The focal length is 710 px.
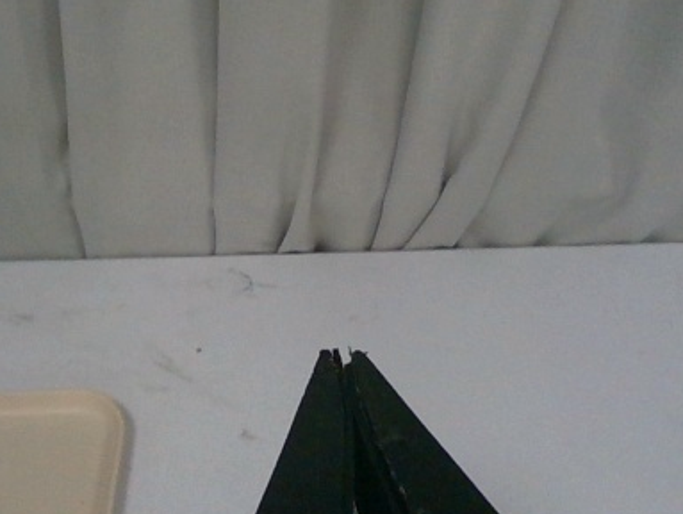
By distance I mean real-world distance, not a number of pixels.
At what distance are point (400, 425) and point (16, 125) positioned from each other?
0.419m

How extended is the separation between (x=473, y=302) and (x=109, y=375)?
25.8 cm

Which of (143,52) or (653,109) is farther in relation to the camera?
(653,109)

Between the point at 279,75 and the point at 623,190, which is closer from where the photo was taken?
the point at 279,75

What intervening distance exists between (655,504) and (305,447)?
14.90 inches

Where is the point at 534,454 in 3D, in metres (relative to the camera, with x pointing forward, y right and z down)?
(0.422, 0.107, 0.110)

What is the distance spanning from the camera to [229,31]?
0.406 meters

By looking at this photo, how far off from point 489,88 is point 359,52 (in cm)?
8.8

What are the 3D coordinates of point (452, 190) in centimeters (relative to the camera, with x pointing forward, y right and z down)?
(51.9, 7.8, -4.9)

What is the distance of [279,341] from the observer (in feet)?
1.570

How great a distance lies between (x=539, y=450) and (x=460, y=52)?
238mm

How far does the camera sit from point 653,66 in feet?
1.587

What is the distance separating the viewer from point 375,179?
511 mm

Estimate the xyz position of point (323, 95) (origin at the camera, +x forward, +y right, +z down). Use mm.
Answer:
(448, -12, -103)

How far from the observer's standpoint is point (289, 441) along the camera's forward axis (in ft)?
0.264

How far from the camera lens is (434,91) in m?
0.455

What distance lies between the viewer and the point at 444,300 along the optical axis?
0.527m

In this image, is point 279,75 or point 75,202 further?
point 75,202

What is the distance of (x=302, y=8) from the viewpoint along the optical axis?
40.3cm

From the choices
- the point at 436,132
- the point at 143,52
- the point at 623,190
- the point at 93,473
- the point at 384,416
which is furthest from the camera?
the point at 623,190

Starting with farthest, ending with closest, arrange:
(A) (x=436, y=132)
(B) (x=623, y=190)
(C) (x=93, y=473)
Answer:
(B) (x=623, y=190)
(A) (x=436, y=132)
(C) (x=93, y=473)

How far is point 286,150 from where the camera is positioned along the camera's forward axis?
47.5cm

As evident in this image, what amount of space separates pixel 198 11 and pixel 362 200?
187mm
